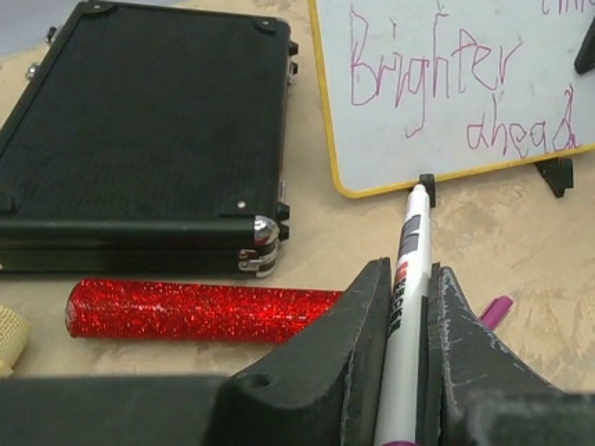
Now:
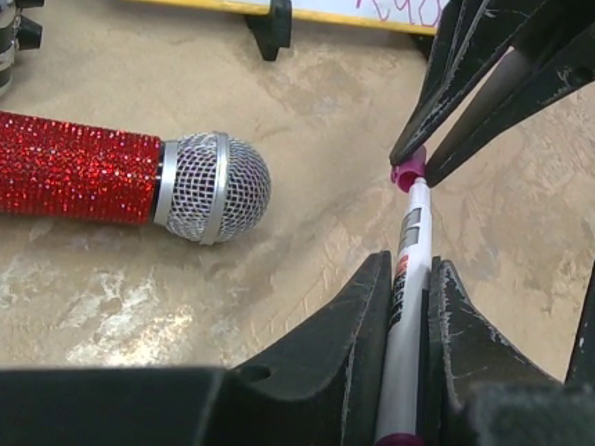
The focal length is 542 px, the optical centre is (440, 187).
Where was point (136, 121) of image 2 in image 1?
[341, 274]
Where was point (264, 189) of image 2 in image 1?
hidden
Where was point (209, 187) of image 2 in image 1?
hidden
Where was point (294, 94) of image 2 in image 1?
[441, 236]
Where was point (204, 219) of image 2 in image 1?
hidden
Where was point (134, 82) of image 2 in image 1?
[339, 247]
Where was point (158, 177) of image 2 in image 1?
hidden
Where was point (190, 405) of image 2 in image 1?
on the gripper
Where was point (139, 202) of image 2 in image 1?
hidden
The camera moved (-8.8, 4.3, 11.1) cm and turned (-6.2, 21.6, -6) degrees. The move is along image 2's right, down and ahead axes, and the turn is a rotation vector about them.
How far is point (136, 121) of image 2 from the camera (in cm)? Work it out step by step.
In image 1: (341, 274)
Lens distortion: small
With the camera's turn undone = (341, 274) rotated by (6.2, -21.6, 6) degrees = (98, 199)
Shift in y = 199 - 121 = 78 px
Pixels from centre = 199 - 187 = 12 px
Depth = (focal length · move down - pixels from centre · move ahead) / shift = (542 · 4.3 - 12 · 11.1) / 78 = (2330.6 - 133.2) / 78 = 2197.4 / 78 = 28.2 cm
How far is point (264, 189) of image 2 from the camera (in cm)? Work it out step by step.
In image 1: hidden, so can't triangulate
Depth ≈ 24.4 cm
